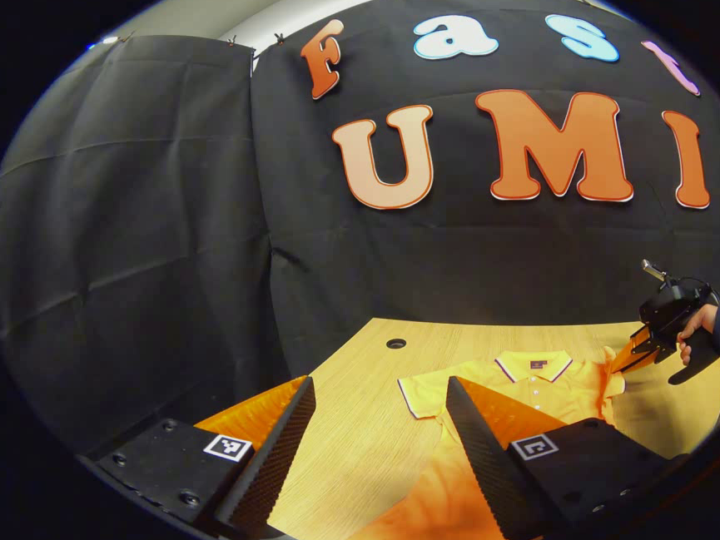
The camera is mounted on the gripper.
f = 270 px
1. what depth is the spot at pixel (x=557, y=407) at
That's 31.1 cm.
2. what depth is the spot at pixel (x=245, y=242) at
That's 78.0 cm.
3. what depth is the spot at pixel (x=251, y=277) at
That's 79.8 cm.
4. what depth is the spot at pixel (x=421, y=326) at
That's 74.7 cm.
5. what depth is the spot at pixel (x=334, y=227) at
That's 79.1 cm.
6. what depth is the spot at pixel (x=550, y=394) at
That's 34.8 cm.
